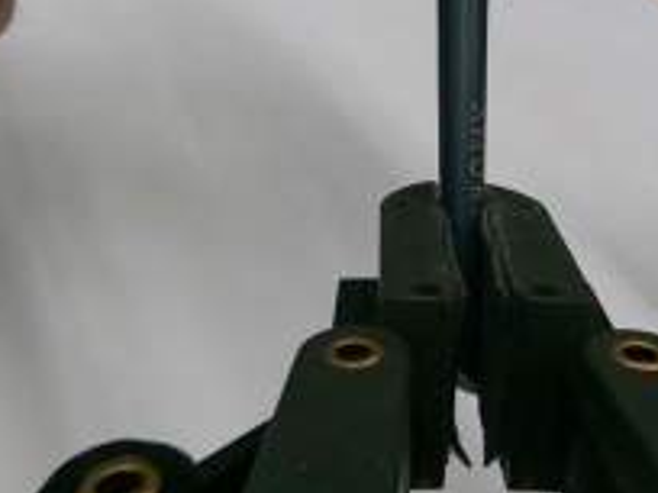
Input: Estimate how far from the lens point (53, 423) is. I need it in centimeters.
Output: Roughly 17.6 cm.
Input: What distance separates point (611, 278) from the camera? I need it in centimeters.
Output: It's about 23.6 cm away.
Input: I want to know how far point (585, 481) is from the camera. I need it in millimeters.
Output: Estimated at 73 mm.
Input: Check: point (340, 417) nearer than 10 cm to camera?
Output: Yep.
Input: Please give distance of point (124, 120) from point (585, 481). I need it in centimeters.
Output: Roughly 23.2 cm.
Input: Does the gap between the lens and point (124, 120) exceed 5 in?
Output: Yep.
